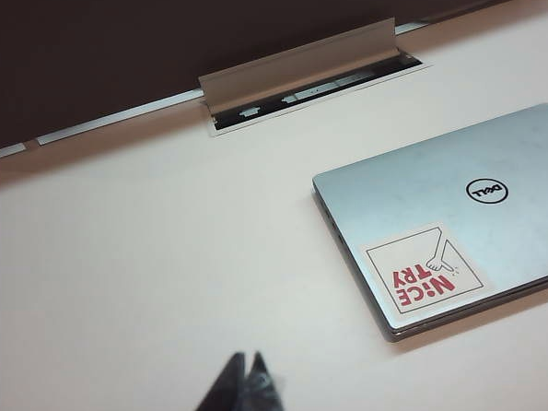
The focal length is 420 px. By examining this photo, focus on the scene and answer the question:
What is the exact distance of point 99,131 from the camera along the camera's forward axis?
76.7 centimetres

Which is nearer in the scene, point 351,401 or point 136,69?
point 351,401

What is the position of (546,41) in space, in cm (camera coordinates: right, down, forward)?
(45.8, -27.5, 68.6)

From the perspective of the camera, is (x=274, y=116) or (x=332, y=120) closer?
(x=332, y=120)

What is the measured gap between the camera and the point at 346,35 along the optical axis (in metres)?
0.744

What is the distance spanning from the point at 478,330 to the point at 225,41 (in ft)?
1.948

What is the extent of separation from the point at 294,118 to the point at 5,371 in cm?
49.1

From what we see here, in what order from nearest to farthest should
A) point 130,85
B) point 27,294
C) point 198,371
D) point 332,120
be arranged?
point 198,371 → point 27,294 → point 332,120 → point 130,85

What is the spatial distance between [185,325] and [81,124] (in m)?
0.521

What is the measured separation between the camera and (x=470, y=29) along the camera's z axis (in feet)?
2.548

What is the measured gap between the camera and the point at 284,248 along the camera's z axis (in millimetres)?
464

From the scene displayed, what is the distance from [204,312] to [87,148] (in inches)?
17.46

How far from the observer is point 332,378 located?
0.347m

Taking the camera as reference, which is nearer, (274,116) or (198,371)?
(198,371)

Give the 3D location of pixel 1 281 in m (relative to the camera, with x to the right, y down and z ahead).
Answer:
(-0.329, 0.092, 0.521)

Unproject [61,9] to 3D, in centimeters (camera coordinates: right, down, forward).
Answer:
(-31.0, -28.6, 62.1)

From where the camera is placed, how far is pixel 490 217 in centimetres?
40.9

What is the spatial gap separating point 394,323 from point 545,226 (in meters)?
0.179

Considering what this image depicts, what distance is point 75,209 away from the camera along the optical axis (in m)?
0.601

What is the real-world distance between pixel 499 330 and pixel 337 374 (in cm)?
14.0

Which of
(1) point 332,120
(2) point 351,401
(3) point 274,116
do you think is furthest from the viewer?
(3) point 274,116

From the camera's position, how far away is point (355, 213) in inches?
17.76

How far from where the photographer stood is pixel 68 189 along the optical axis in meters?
0.643
